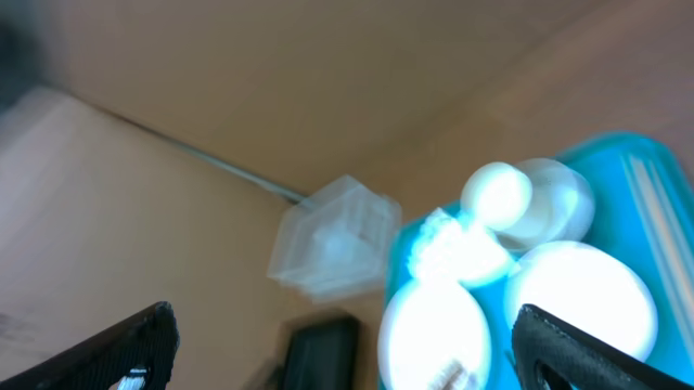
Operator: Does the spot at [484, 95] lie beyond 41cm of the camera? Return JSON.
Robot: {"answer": true}
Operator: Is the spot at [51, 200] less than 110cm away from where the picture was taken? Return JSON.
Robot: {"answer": true}
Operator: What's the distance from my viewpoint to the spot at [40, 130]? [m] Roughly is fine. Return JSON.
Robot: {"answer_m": 0.85}
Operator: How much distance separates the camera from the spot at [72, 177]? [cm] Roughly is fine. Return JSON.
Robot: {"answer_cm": 85}
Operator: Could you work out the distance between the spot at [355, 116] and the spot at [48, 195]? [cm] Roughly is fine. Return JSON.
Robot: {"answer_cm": 74}
